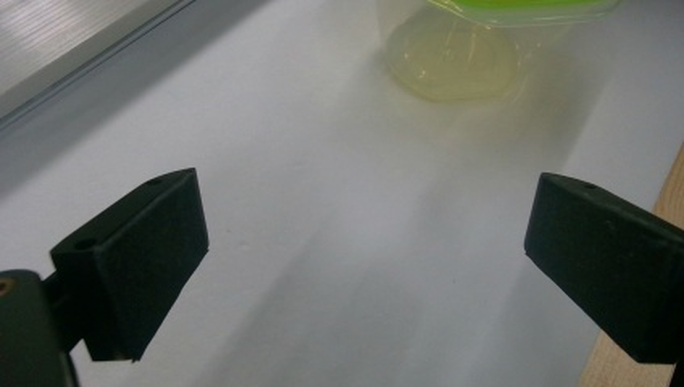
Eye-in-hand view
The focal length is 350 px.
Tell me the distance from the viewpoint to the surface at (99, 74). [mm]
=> Around 193 millimetres
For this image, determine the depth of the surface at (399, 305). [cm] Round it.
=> Around 13 centimetres
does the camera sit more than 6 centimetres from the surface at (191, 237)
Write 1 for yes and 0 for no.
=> 1
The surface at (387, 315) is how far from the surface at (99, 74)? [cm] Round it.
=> Around 20 centimetres
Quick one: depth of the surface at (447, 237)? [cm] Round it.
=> Around 14 centimetres
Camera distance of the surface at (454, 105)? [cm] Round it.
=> Around 17 centimetres
